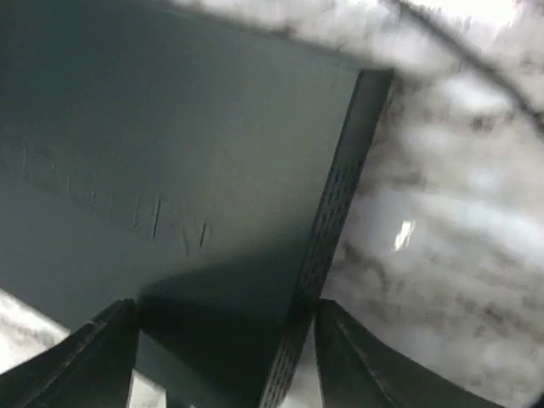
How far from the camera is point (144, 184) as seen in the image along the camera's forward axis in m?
0.14

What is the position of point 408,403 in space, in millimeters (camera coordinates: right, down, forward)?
(19, 28, 78)

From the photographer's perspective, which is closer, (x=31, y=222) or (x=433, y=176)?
(x=433, y=176)

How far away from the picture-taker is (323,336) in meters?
0.13

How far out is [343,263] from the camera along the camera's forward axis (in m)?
0.15

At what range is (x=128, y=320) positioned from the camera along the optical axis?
137mm

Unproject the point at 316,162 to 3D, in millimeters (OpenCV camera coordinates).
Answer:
(9, -8, 116)

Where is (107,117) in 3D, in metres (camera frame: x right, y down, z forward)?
(-0.042, -0.022, 0.142)

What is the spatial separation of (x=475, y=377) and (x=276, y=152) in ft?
0.24

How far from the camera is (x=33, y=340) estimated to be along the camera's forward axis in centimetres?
21.6

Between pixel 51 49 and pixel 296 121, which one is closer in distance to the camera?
pixel 296 121

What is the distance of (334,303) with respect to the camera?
0.14m

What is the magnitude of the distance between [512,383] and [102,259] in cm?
11.1

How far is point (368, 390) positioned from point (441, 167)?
2.42 inches

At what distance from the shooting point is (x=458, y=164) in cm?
12.8

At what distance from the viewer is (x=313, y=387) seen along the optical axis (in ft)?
0.52

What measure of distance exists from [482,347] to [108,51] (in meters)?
0.12

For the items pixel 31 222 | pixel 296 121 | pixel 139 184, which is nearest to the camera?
pixel 296 121

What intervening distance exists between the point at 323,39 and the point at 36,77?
7.7cm

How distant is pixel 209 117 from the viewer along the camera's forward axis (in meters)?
0.13

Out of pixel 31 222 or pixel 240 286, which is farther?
pixel 31 222

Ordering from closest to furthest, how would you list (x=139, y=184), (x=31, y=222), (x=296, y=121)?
(x=296, y=121), (x=139, y=184), (x=31, y=222)

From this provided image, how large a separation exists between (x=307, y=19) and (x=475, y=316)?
8.1cm
